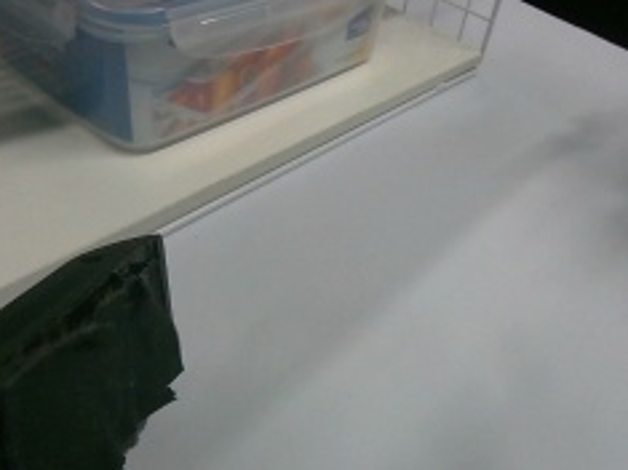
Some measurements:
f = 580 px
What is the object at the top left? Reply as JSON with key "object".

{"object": "food storage container"}

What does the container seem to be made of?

clear plastic

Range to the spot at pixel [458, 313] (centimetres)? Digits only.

24.1

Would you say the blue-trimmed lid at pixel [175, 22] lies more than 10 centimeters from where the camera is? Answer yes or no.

yes

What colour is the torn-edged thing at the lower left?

very dark green, almost black

